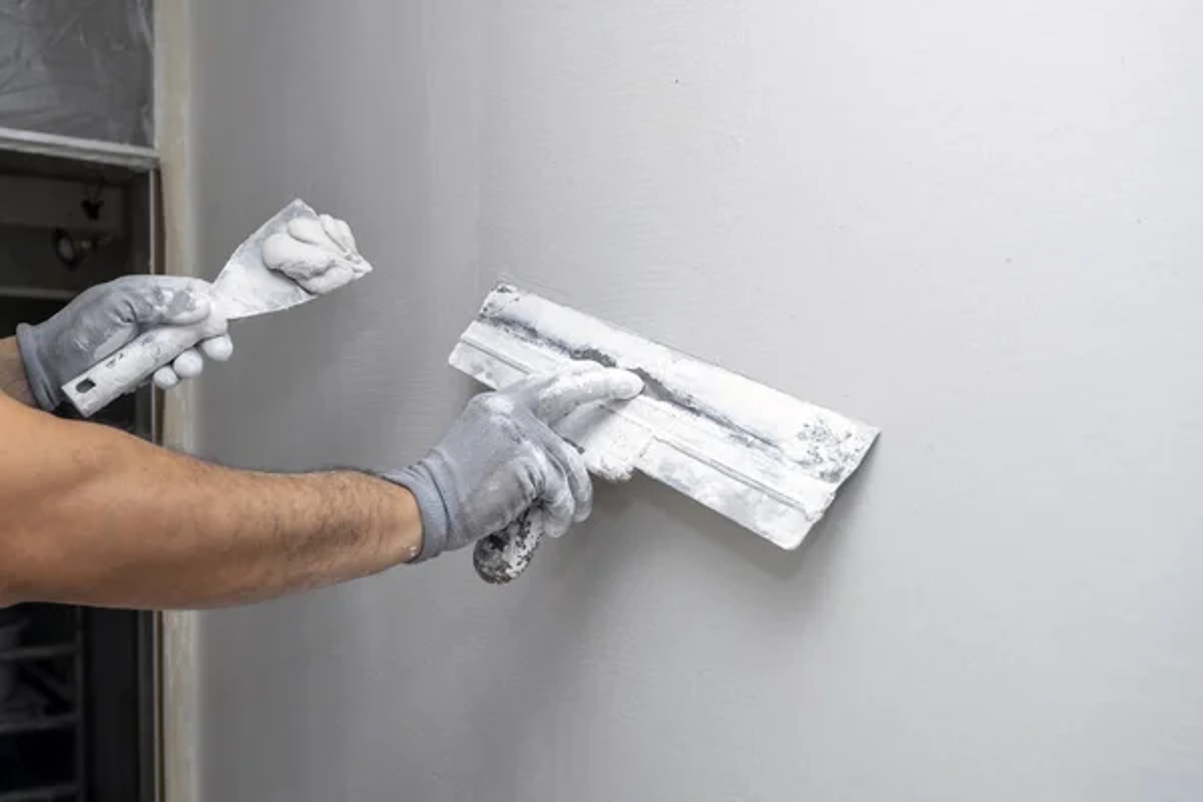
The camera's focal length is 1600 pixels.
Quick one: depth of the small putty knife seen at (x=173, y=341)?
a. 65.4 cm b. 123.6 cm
b
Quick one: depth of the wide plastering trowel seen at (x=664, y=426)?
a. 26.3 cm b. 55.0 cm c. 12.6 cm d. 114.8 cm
d
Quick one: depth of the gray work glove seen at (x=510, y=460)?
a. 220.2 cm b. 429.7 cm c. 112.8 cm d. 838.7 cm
c
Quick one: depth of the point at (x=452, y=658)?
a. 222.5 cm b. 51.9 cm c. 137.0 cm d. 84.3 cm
c
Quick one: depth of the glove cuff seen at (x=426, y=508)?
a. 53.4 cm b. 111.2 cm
b
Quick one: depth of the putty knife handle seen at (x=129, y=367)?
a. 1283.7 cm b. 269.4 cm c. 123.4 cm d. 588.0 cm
c
